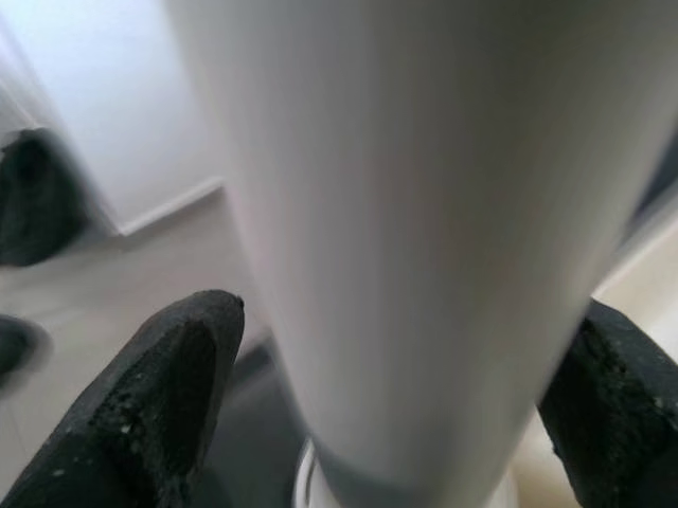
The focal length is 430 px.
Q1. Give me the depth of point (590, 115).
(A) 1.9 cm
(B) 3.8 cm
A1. B

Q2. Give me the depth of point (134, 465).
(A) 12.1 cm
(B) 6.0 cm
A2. B

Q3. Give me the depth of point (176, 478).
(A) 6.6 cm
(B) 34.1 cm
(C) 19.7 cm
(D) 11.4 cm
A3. A

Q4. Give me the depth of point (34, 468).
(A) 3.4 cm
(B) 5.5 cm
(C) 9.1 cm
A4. B

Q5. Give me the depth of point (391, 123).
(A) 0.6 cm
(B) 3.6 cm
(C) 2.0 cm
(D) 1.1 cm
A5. B

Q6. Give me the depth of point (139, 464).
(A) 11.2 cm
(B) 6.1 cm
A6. B

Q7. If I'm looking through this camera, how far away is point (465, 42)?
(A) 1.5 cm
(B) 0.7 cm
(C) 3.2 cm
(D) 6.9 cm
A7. C

